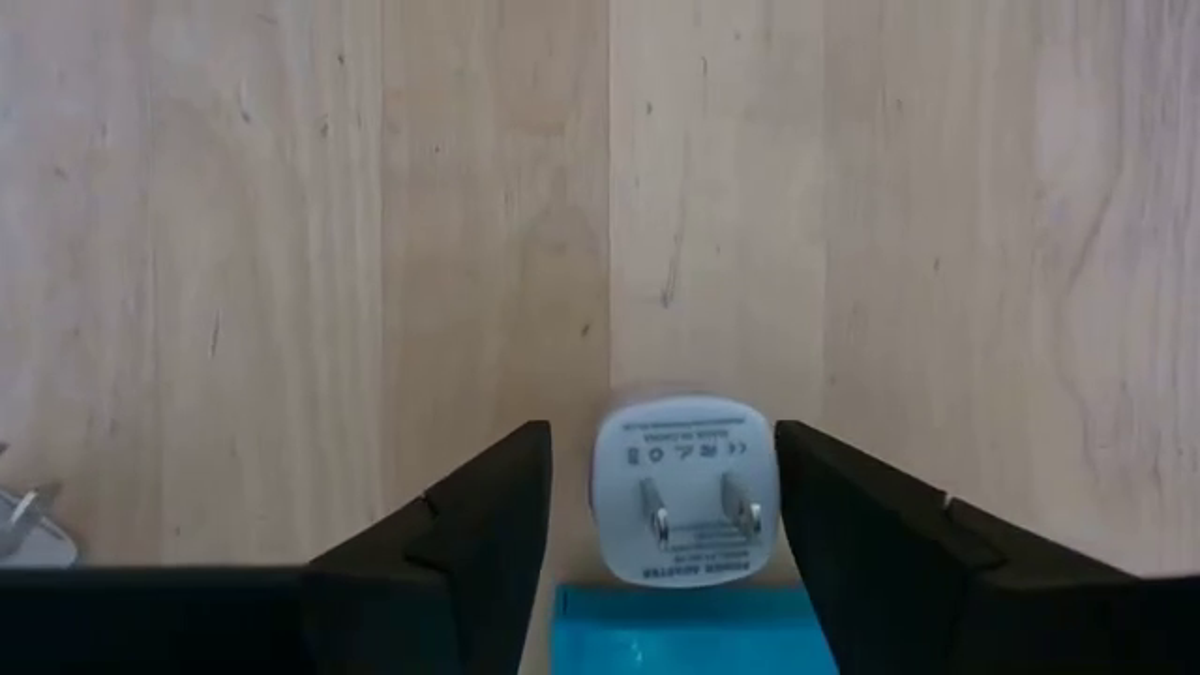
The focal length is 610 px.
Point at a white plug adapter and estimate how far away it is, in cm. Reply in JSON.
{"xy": [685, 469], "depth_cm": 9.2}
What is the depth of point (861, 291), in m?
0.130
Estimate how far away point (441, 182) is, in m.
0.125
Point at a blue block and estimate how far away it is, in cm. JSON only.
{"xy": [719, 630], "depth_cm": 11.5}
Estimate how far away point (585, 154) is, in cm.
12.6
